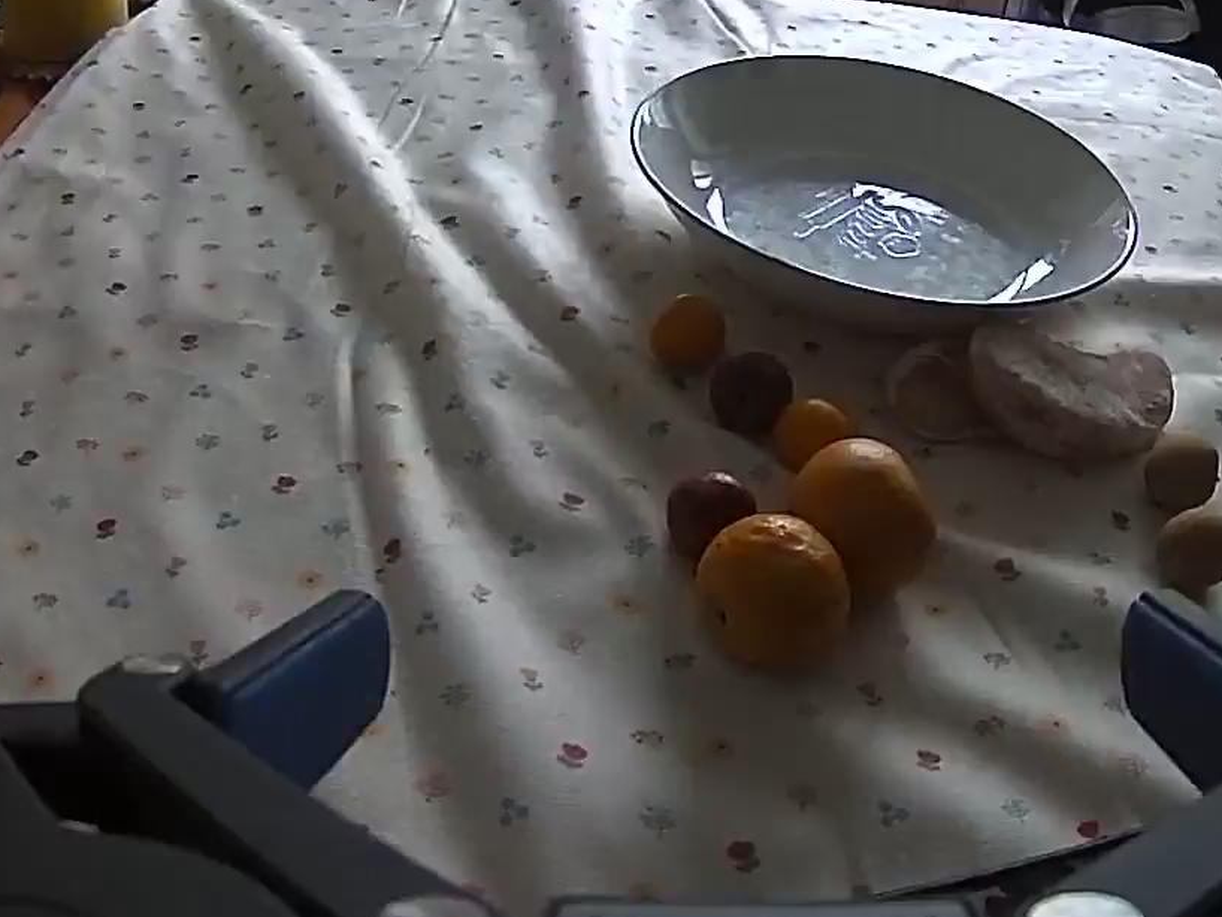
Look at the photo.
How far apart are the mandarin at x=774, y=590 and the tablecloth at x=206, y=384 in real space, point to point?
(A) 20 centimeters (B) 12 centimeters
(A)
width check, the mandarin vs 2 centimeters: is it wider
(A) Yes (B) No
(A)
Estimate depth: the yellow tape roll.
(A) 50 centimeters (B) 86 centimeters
(A)
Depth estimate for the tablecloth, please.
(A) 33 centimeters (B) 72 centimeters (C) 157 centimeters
(A)
